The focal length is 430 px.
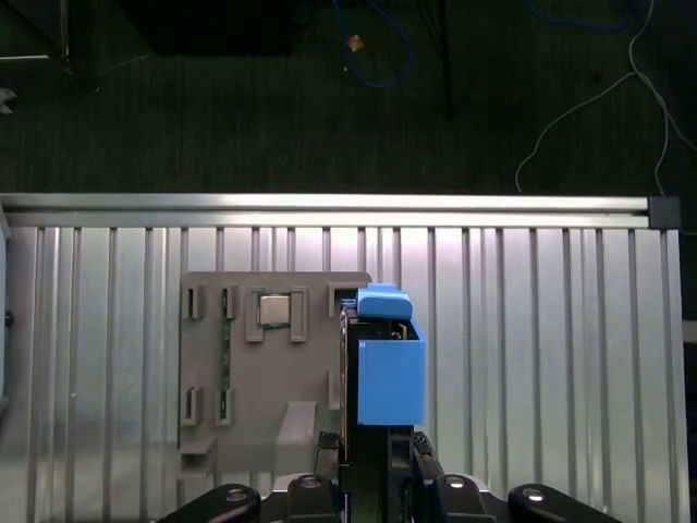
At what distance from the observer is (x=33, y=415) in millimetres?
460

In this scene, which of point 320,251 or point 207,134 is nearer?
point 320,251

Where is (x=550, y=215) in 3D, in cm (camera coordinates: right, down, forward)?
(23.4, -5.9, 49.7)

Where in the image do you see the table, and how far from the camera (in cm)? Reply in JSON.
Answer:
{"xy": [522, 348], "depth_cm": 48.7}

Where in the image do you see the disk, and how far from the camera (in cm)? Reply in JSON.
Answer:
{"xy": [387, 366], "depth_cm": 12.0}

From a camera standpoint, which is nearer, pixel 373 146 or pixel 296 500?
pixel 296 500

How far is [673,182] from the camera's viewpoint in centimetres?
134.2

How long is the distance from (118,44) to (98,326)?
1.176 m

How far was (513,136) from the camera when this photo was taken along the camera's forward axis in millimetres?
1325

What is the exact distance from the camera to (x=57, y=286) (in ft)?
1.537

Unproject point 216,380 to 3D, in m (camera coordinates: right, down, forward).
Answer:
(-0.143, 0.123, 0.462)

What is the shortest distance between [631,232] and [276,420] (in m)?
0.460

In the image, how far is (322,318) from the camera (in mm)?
471

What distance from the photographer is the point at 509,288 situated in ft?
1.611

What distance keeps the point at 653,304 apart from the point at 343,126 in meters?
0.996

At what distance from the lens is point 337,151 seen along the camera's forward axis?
4.237ft

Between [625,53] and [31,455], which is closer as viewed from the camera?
[31,455]

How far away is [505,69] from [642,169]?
1.745 feet

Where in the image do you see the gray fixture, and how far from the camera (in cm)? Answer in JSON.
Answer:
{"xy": [263, 360], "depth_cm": 46.6}

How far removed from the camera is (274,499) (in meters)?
0.107
